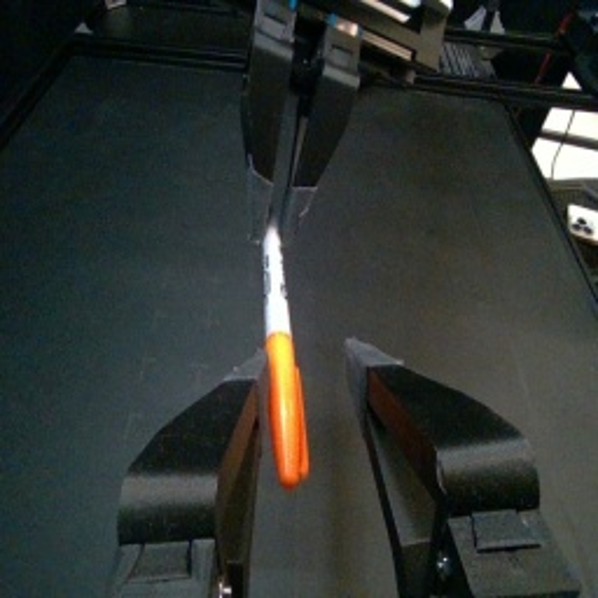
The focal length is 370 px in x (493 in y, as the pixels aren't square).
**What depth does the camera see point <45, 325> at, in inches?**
13.5 inches.

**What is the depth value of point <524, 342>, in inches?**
14.7 inches or so.

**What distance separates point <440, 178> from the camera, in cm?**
49.7 centimeters, roughly.

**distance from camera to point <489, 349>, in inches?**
Roughly 14.4 inches.

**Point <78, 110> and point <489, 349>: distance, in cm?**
That's roughly 58.1 centimeters.

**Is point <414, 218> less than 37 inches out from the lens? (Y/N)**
Y.

